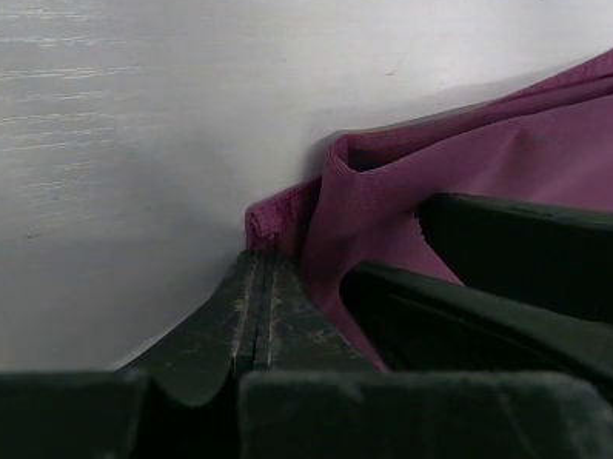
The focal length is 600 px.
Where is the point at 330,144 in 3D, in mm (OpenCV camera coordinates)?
(6, -22, 155)

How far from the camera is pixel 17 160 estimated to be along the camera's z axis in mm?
107

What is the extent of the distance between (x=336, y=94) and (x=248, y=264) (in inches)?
1.95

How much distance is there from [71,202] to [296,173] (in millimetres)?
56

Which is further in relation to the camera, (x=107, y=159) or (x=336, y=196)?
(x=336, y=196)

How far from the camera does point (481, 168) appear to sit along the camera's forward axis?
0.583ft

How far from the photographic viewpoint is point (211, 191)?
0.450ft

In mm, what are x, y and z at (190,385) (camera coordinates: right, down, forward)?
(-14, 18, 71)

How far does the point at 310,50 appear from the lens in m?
0.14

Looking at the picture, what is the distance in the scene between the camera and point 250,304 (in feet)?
0.35

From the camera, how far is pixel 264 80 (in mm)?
135

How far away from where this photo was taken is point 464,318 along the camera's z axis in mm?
115

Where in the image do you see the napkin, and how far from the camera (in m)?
[564,150], 0.199 m

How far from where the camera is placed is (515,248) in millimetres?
149

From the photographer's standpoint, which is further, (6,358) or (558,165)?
(558,165)

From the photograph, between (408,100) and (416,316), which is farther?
(408,100)

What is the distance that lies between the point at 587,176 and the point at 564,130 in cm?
3.2

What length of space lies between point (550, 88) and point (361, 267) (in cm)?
11.6
